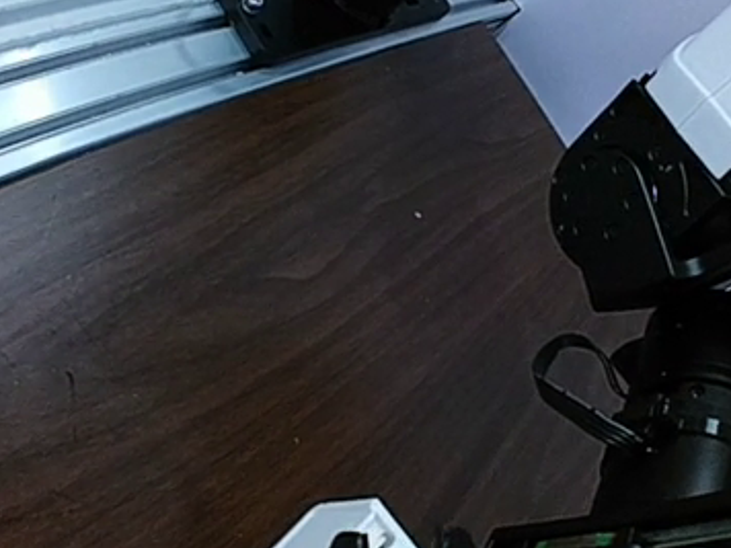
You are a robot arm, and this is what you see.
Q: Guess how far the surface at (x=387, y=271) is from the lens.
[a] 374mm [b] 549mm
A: [a] 374mm
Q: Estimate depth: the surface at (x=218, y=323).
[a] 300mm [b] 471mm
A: [a] 300mm
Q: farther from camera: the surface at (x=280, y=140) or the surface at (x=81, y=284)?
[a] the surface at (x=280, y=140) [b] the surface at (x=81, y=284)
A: [a] the surface at (x=280, y=140)
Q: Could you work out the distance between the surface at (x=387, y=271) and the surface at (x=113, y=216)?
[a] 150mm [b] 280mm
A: [a] 150mm
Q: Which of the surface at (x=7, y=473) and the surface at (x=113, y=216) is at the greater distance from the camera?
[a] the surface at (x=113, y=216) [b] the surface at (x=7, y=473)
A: [a] the surface at (x=113, y=216)
